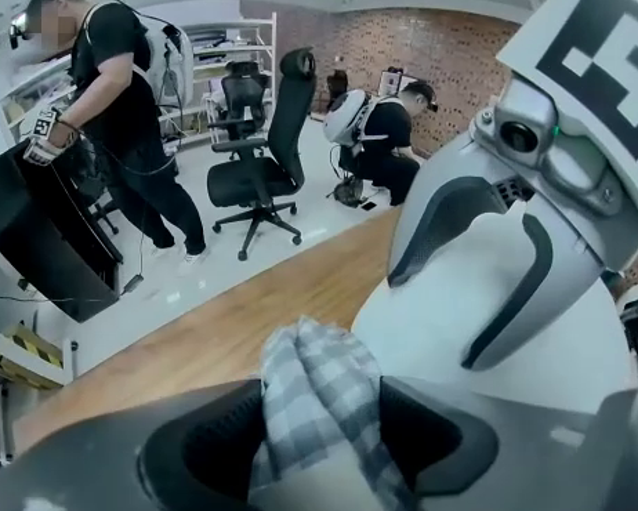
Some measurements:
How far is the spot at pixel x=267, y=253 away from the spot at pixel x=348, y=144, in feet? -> 2.9 ft.
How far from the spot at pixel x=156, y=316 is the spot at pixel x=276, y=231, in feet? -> 3.0 ft.
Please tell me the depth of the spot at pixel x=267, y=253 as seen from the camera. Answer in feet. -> 4.3 ft.
